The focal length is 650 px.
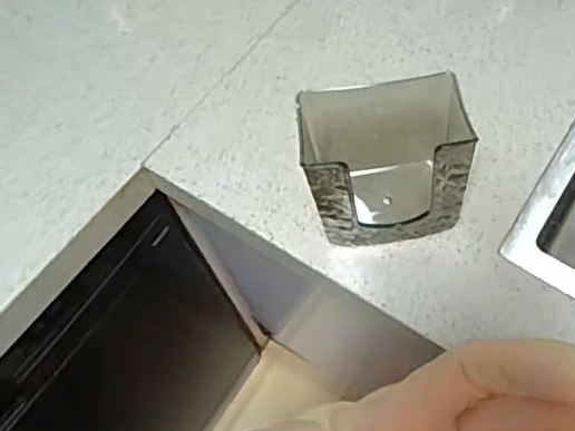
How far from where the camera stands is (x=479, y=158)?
1.917 ft

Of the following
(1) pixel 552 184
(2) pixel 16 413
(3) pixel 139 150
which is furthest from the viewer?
(2) pixel 16 413

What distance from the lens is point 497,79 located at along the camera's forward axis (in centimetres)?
62.1

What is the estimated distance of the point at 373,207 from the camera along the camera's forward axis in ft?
1.93

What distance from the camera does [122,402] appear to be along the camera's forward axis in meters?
0.98

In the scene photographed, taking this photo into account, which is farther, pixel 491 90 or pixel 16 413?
pixel 16 413

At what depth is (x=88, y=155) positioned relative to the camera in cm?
64.4

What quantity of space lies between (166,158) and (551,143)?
1.184 feet

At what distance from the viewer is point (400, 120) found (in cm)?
62.6

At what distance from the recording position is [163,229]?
76.3cm

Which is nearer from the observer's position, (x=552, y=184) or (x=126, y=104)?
(x=552, y=184)

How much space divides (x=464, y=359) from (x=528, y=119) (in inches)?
17.78

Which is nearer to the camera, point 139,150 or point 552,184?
point 552,184

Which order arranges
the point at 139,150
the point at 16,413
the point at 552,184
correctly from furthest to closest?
the point at 16,413
the point at 139,150
the point at 552,184

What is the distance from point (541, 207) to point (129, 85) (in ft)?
1.35

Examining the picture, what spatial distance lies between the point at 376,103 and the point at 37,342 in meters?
0.39

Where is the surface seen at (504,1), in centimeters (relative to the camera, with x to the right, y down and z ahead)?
(23.4, -23.2, 66.7)

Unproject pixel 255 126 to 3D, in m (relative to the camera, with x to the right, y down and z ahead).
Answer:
(-0.026, -0.085, 0.632)

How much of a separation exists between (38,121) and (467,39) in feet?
1.39

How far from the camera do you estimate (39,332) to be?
0.66 metres

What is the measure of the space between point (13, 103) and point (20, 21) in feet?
0.33

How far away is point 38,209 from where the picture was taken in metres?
0.62

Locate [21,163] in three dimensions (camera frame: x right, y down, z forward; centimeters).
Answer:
(-23.3, -4.8, 65.0)
